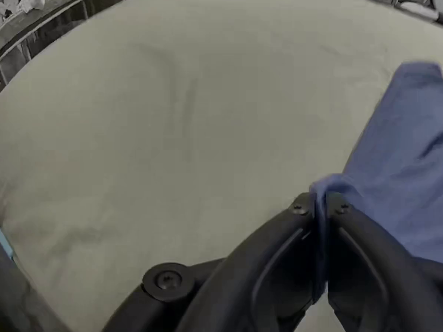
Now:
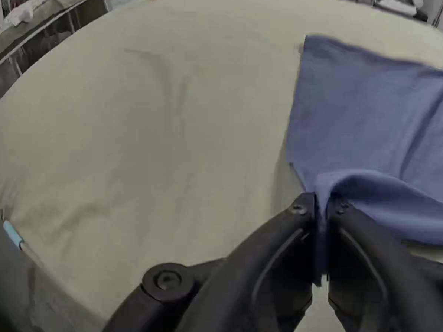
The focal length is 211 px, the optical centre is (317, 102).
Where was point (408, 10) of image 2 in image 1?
[429, 15]
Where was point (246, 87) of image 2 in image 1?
[267, 93]
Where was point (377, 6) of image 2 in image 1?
[399, 8]
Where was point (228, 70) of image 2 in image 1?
[246, 71]
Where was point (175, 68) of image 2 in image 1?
[185, 65]
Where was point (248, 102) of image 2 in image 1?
[270, 111]
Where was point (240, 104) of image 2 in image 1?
[259, 114]
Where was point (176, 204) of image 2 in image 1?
[178, 239]
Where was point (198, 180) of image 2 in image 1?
[205, 211]
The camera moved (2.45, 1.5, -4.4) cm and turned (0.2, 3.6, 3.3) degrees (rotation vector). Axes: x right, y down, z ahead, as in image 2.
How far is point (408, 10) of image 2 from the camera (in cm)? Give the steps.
In image 1: (429, 15)
Lens distortion: too large to triangulate
Depth ≈ 228.5 cm
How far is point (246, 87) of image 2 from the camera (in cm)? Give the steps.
In image 1: (267, 93)
Lens distortion: small
With the camera's turn undone = (267, 93) rotated by (-0.2, -3.6, -3.3) degrees = (252, 97)
Disparity in y = 97 − 87 = 10 px
Pixels from centre = 97 − 102 = -5 px
Depth = (focal length × move down − pixels from centre × move ahead) / disparity = (211 × 1.5 − (-5) × (-4.4)) / 10 = (316.5 − 22) / 10 = 294.5 / 10 = 29.4 cm
